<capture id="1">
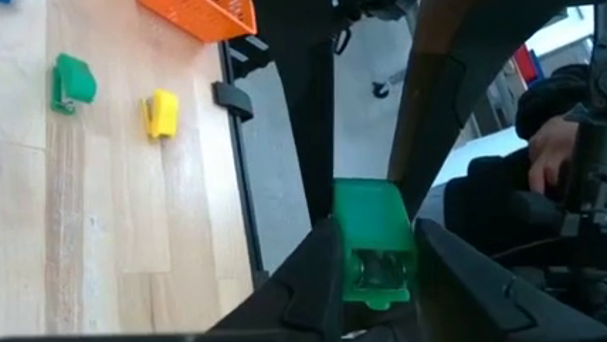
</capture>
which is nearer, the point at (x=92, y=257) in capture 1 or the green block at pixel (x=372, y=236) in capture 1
the green block at pixel (x=372, y=236) in capture 1

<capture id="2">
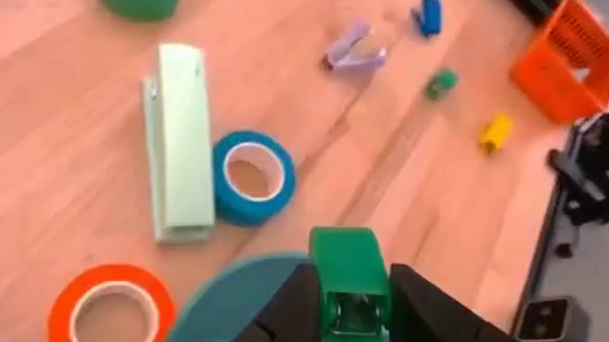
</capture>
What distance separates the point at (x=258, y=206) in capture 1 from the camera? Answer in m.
0.472 m

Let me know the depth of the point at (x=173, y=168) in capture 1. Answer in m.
0.391 m

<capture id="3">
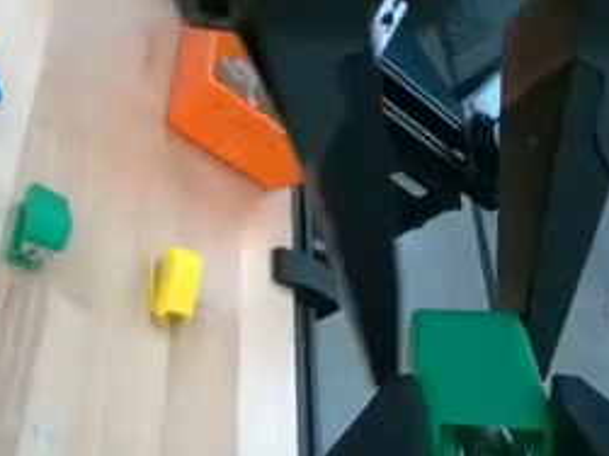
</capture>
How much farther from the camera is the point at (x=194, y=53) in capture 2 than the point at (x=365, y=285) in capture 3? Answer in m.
0.162 m

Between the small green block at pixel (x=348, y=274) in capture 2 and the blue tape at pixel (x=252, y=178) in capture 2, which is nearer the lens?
the small green block

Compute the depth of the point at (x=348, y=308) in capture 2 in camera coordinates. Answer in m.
0.100 m

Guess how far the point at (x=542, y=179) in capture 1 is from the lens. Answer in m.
0.624 m

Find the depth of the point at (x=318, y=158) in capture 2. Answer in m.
0.359 m

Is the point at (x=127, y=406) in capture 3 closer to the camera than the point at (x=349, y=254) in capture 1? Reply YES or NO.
NO

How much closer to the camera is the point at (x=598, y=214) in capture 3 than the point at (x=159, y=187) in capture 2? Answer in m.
0.150 m

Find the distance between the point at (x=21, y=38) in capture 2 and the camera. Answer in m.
0.294 m

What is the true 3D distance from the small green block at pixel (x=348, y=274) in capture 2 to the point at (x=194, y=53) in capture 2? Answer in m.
0.217 m

